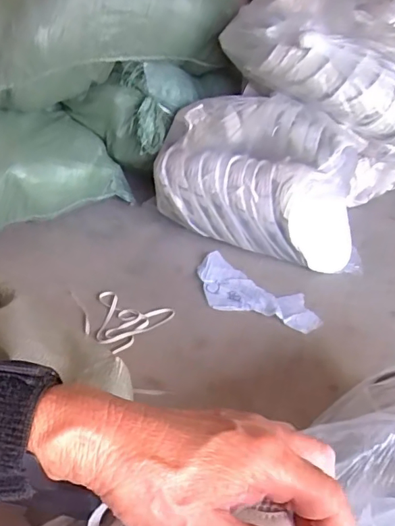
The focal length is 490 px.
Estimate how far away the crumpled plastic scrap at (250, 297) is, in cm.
99.7
